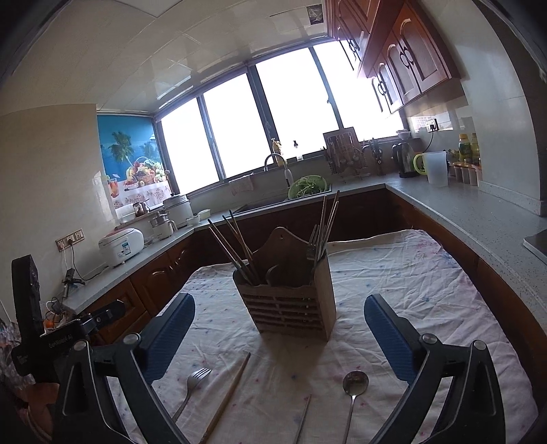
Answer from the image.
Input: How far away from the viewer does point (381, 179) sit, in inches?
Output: 49.8
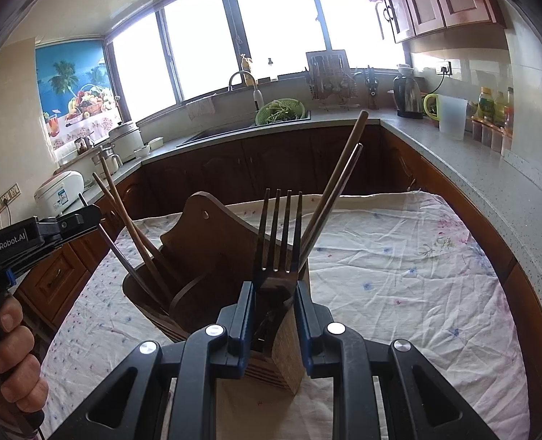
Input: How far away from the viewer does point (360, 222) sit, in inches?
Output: 14.6
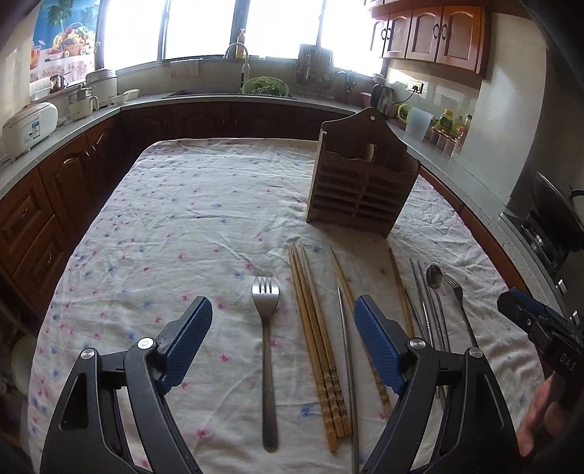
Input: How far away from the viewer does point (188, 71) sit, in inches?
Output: 49.1
